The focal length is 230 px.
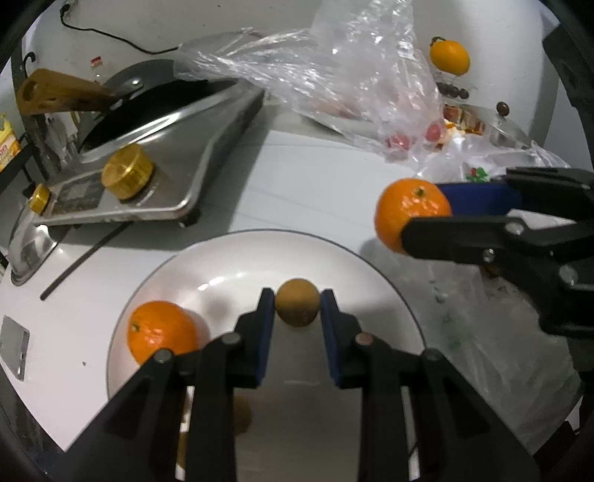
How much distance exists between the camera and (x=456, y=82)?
331 millimetres

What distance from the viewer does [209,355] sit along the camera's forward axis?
0.07 meters

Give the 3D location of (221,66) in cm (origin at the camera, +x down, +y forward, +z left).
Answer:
(-24.2, 23.6, 10.4)

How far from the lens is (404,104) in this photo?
0.22m

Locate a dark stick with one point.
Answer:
(85,257)

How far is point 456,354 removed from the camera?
0.11 m

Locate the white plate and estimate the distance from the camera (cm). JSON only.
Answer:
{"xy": [237, 260], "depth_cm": 14.4}

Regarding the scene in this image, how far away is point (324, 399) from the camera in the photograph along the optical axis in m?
0.10

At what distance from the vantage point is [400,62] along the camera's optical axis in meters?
0.21

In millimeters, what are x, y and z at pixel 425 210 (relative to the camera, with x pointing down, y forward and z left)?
(-13, 89, -58)

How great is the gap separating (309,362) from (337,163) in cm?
21.9

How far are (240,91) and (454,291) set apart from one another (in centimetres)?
31.0

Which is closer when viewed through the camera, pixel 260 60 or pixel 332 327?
pixel 332 327

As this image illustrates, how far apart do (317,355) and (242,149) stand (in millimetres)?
280

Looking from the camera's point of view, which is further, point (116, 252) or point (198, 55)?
point (198, 55)

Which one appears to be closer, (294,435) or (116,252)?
(294,435)

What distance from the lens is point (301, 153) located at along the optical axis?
27.9cm

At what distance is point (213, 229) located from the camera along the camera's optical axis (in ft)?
0.65

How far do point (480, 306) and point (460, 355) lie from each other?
47 millimetres
